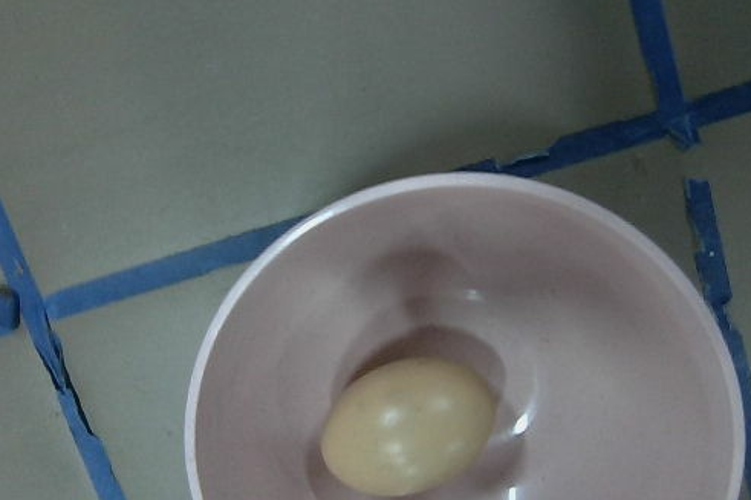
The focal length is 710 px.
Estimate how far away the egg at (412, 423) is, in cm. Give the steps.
Actual span ≈ 5.8 cm
Edge pixels: (327, 466), (487, 386)
Apparent span = √((487 − 327)² + (466 − 386)²) = 179 px
Depth = focal length × actual span ÷ apparent span = 710 × 5.8 ÷ 179 = 23.0 cm
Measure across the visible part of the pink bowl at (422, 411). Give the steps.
Actual span ≈ 14.7 cm
Edge pixels: (187, 411), (739, 411)
Apparent span = 739 − 187 = 552 px
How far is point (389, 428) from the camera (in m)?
0.224
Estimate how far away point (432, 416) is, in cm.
22.4
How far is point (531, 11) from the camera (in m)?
0.231
